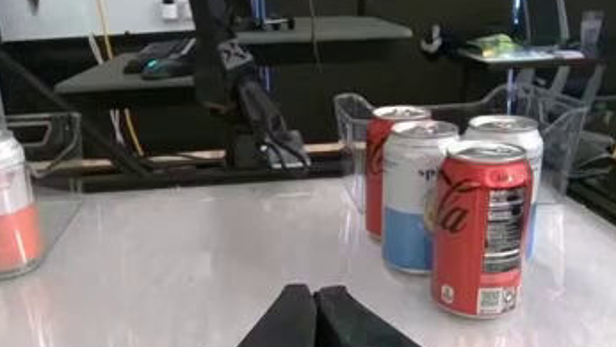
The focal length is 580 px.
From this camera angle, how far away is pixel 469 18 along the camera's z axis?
299.1cm

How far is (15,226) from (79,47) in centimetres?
296.5

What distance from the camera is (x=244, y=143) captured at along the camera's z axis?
75.1 cm

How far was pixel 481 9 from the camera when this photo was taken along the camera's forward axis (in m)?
2.984

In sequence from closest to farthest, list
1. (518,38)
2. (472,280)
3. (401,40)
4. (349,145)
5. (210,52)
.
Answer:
(472,280) → (349,145) → (210,52) → (401,40) → (518,38)

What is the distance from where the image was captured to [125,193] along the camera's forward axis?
723mm

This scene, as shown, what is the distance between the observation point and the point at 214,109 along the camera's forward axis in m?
0.734

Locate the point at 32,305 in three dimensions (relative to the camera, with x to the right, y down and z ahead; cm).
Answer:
(-22.8, 10.9, 45.7)

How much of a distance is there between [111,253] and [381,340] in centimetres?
51.5

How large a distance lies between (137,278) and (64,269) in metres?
0.078

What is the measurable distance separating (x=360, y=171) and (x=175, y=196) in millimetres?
235

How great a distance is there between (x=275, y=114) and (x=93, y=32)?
274.8cm

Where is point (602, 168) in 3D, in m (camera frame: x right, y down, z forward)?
(0.343, -0.005, 0.710)

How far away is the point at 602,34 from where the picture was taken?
3.069 meters

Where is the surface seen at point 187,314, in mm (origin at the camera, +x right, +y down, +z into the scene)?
(-94, 110, 440)

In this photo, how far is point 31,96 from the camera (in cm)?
77.2

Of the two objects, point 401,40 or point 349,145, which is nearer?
point 349,145

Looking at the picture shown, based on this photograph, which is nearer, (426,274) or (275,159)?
(426,274)

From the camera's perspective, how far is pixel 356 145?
0.620 m

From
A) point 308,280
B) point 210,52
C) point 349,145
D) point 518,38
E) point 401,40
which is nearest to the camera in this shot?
point 308,280

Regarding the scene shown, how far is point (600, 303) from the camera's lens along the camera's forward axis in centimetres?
45.0

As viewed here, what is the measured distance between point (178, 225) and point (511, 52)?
232.7 cm

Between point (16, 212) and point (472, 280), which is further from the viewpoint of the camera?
point (16, 212)
